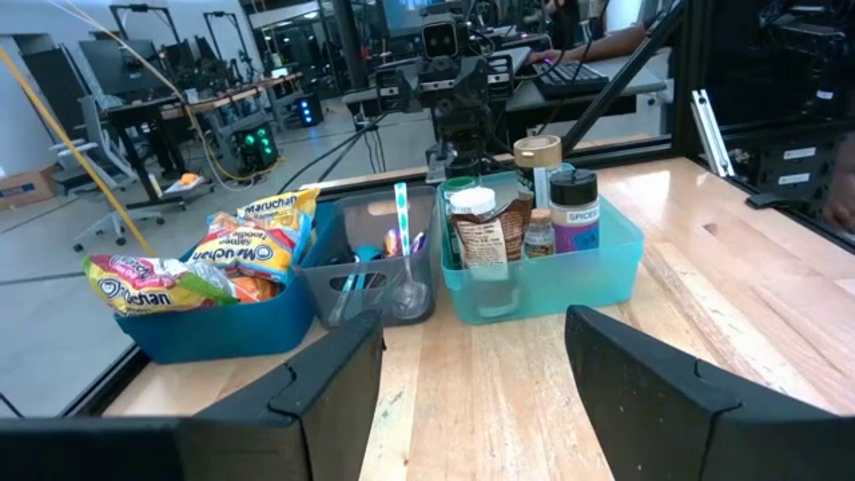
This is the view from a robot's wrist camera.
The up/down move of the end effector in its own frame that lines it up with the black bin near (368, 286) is 0.131 metres down.
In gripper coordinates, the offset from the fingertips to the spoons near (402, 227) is 0.044 metres left, 0.099 metres down and 0.387 metres forward.
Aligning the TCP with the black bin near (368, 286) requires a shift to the left.
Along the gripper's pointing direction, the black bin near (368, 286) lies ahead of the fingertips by 0.295 metres.
